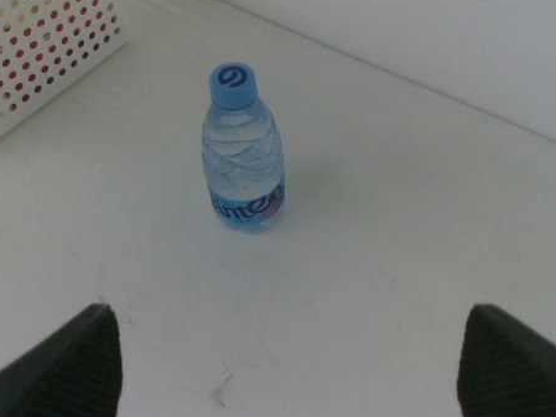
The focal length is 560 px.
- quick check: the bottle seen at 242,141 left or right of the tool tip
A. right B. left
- B. left
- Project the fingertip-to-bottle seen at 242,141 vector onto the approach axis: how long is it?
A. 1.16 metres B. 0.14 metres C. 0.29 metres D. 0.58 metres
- C. 0.29 metres
